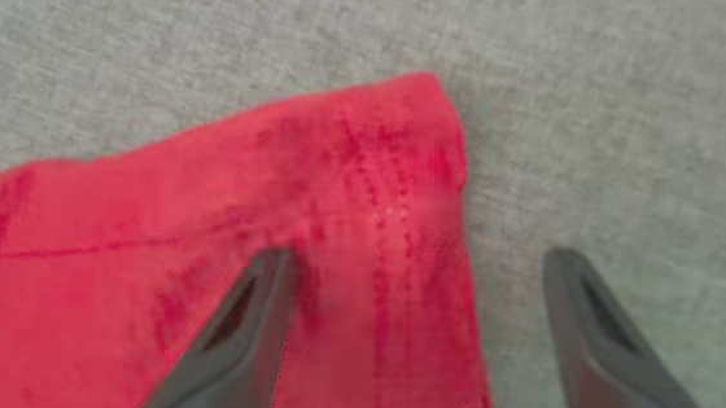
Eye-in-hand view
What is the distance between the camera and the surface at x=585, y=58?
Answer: 11.1 centimeters
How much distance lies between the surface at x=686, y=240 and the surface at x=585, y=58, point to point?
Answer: 3.7 centimeters
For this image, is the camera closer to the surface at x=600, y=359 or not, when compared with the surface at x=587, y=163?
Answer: yes
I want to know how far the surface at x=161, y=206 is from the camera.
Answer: 11.4 centimeters
